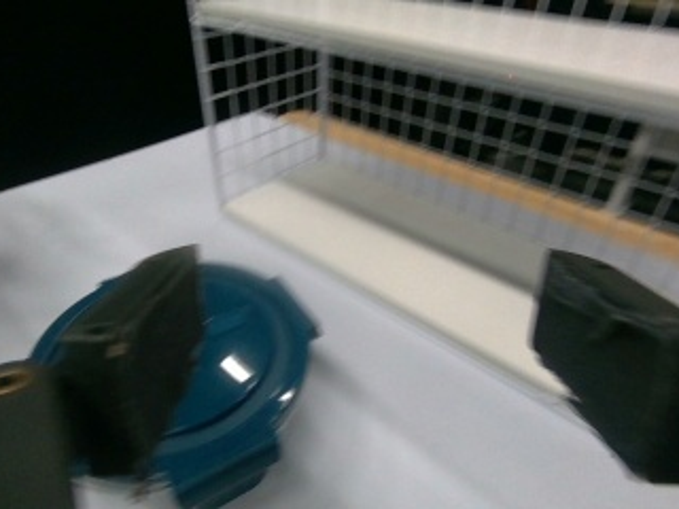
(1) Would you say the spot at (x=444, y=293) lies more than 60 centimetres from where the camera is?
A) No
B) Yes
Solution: A)
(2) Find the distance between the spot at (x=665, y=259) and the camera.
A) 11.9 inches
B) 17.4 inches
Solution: B)
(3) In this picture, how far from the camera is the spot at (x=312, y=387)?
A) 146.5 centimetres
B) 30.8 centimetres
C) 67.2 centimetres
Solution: B)
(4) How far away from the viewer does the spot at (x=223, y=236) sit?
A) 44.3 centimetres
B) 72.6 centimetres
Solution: A)
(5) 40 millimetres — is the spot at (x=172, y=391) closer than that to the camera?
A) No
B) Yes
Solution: A)
